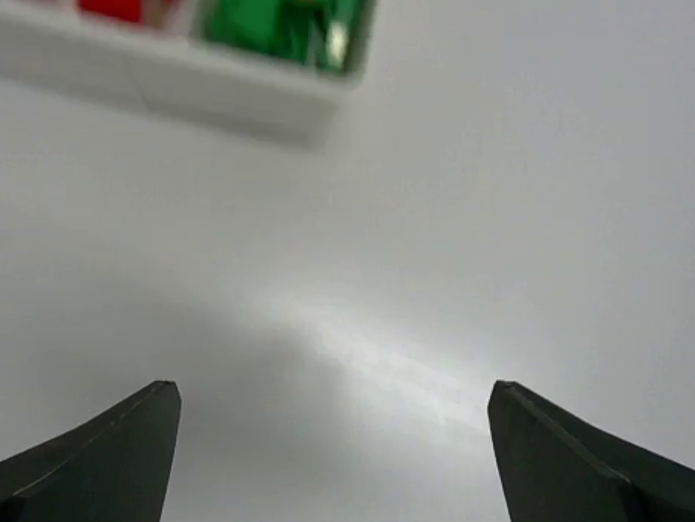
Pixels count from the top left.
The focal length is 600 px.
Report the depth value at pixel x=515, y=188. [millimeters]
Roughly 379 millimeters.
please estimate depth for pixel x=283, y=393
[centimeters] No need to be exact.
Roughly 34 centimeters.
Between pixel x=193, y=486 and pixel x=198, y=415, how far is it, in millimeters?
Roughly 40 millimeters.
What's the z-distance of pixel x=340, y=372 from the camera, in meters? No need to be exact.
Roughly 0.35 meters.
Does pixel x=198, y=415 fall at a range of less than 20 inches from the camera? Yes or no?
Yes.
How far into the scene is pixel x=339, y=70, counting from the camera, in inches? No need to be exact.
Roughly 13 inches.
